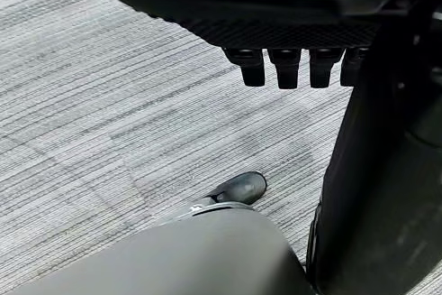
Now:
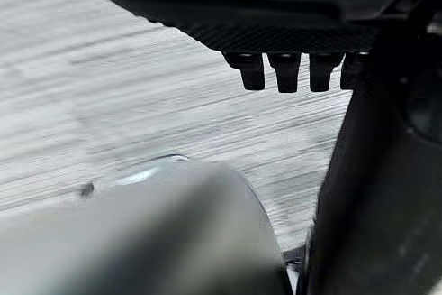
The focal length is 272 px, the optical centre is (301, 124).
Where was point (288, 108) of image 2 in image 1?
hidden
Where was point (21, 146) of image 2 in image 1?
[89, 241]
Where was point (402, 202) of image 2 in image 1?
on the gripper
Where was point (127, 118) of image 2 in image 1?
[202, 182]
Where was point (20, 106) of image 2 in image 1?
[75, 198]
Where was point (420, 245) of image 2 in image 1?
on the gripper
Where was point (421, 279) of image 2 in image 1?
on the gripper
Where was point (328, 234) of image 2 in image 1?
on the gripper
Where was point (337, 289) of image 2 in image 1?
on the gripper
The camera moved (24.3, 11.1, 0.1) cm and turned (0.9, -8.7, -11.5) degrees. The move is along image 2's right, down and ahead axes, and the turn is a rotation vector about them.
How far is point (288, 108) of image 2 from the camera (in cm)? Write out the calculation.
Same point in image 1: hidden, so can't triangulate
Depth ~ 62.7 cm
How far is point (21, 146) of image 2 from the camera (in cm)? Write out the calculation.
Same point in image 1: (89, 241)
Lens distortion: small
Corrected for the turn = (89, 241) rotated by (-0.9, 8.7, 11.5) degrees = (131, 197)
Parallax in x = 131 - 21 = 110 px
Pixels from centre = 131 - 301 = -170 px
Depth = (focal length * move right - pixels from centre * move ahead) / parallax = (272 * 24.3 - (-170) * 0.1) / 110 = (6609.6 - (-17)) / 110 = 6626.6 / 110 = 60.2 cm
